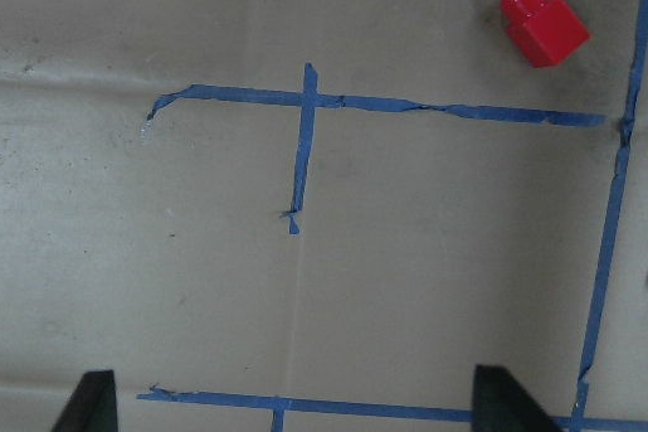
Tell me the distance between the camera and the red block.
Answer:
Roughly 39.5 centimeters.
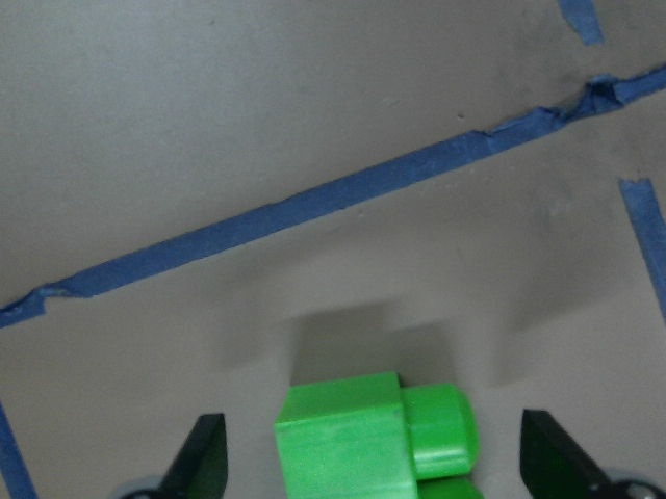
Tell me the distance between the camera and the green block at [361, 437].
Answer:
Roughly 13.7 centimeters.
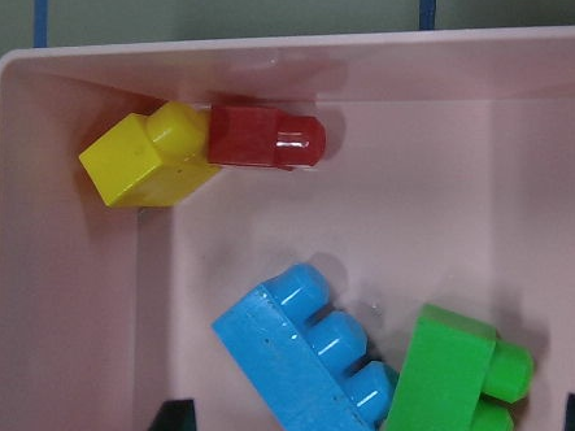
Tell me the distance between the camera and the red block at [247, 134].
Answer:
Roughly 30.9 centimeters.
